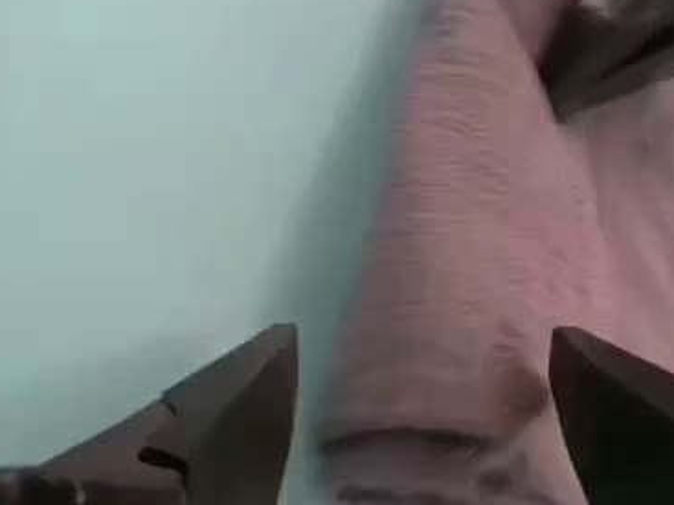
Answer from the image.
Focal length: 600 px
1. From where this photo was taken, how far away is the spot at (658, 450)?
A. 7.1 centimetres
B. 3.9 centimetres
A. 7.1 centimetres
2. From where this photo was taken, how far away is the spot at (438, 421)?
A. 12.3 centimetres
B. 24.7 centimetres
A. 12.3 centimetres
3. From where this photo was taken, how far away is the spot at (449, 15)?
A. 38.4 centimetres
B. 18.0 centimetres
B. 18.0 centimetres
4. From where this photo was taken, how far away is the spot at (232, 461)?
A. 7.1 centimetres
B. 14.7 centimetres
A. 7.1 centimetres
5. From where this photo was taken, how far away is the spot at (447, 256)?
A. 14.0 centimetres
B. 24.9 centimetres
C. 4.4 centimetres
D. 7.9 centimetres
A. 14.0 centimetres
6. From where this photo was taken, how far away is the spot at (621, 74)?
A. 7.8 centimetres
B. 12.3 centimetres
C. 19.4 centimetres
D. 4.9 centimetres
C. 19.4 centimetres
